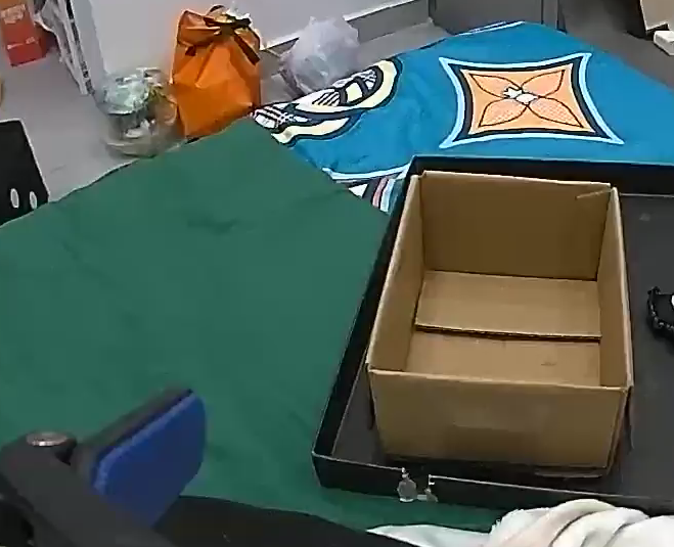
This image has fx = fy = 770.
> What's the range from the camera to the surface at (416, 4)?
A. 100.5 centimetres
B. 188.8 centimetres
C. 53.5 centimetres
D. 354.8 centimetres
B
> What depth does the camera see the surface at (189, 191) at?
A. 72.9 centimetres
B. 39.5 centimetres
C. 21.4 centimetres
A
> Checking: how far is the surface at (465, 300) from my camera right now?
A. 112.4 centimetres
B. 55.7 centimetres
B
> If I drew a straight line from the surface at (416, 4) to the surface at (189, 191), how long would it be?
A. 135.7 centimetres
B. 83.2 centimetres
A
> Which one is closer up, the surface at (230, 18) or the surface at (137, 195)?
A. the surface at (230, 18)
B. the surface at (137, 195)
B
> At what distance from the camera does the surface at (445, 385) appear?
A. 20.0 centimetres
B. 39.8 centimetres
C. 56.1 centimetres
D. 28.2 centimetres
B
